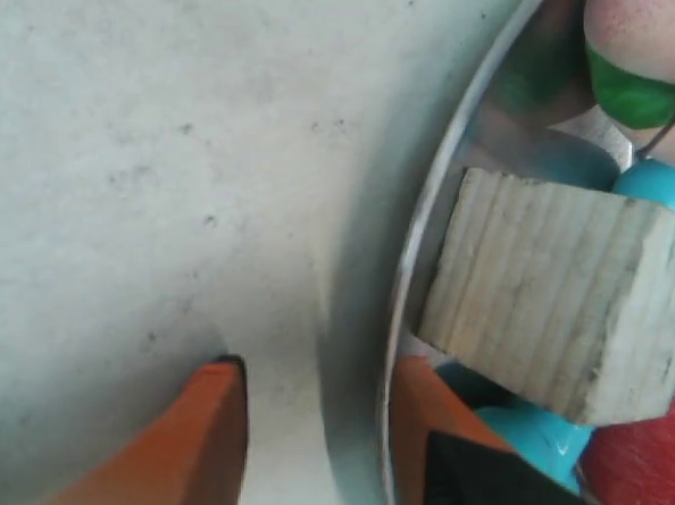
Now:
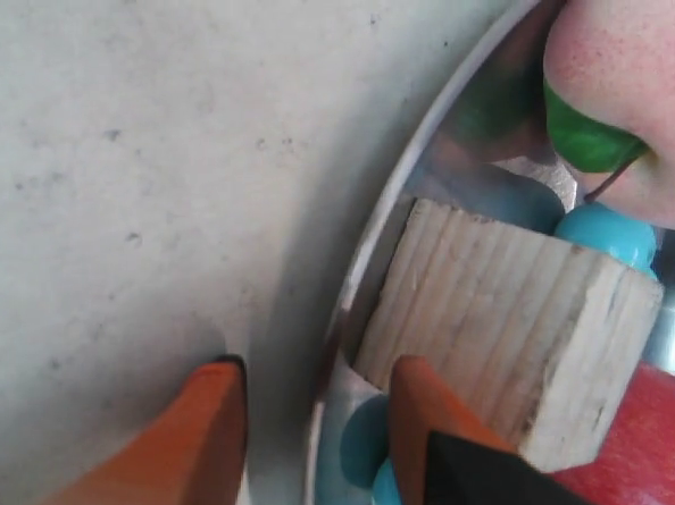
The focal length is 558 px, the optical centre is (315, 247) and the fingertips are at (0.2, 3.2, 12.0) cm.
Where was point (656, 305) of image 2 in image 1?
out of view
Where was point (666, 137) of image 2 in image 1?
out of view
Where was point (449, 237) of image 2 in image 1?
[502, 202]
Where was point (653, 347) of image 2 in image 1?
out of view
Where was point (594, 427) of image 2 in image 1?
[664, 379]
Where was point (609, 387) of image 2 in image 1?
out of view
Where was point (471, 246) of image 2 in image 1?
[524, 209]
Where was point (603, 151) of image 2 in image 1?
[653, 106]
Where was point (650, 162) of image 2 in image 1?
out of view
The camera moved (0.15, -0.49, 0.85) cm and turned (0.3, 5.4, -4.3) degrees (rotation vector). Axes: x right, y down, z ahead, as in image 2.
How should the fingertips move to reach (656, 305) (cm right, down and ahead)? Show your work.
Same point in image 1: out of view, so can't triangulate
Estimated depth ≈ 14.2 cm
Right of the camera ≈ 8.5 cm
Down from the camera ≈ 1.5 cm
From the fingertips = (right, down, depth) − fingertips = (8.5, 1.5, 14.2) − (0.2, 3.2, 12.0) = (8.3, -1.7, 2.2) cm
Is that point where the fingertips would close? no
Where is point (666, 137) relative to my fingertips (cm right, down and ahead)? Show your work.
Same point in image 1: out of view, so can't triangulate
Estimated depth ≈ 13.1 cm
Right of the camera ≈ 8.1 cm
Down from the camera ≈ -2.5 cm
From the fingertips = (right, down, depth) − fingertips = (8.1, -2.5, 13.1) − (0.2, 3.2, 12.0) = (7.9, -5.7, 1.1) cm
Is that point where the fingertips would close? no
